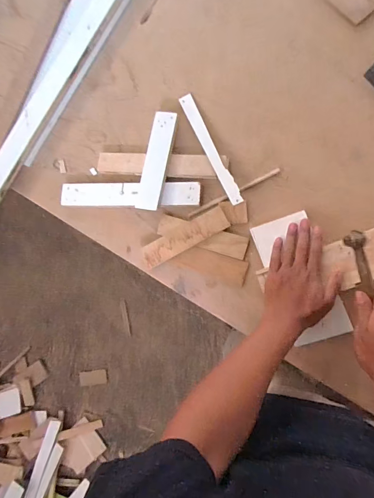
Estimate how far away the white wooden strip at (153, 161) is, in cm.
63.9
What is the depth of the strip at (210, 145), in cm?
63.8
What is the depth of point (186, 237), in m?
0.627
